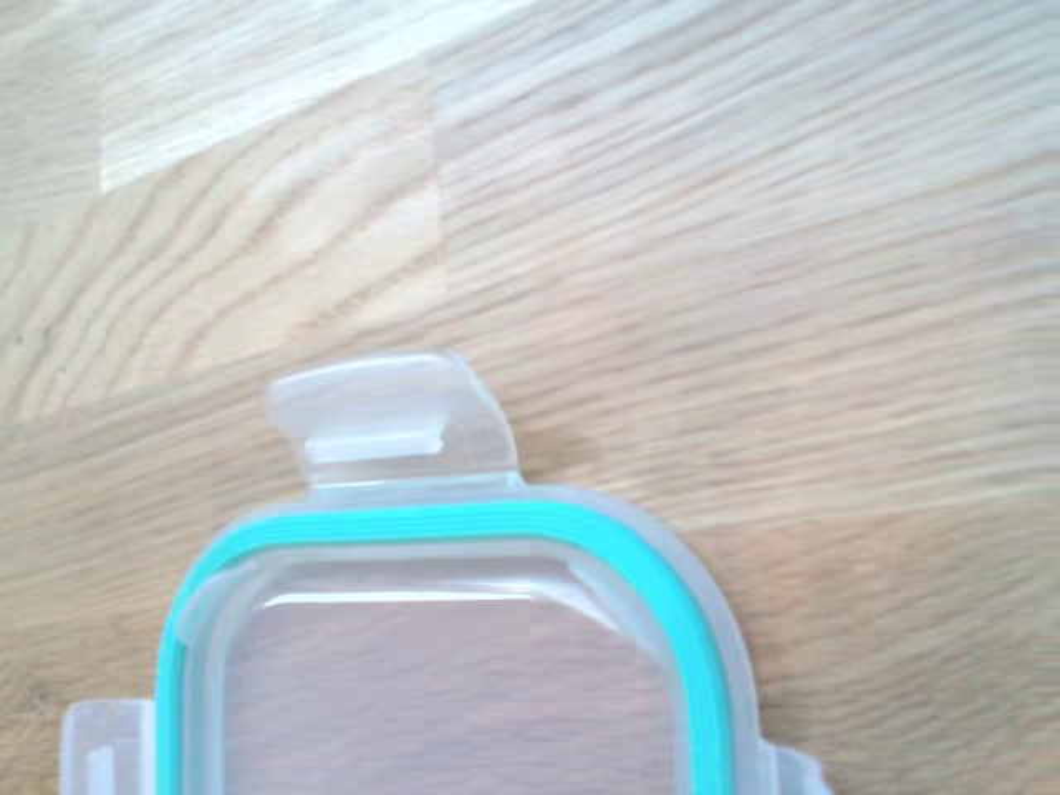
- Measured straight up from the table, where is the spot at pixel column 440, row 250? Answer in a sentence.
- It's 0 millimetres up.
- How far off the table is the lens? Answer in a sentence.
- It's 153 millimetres up.
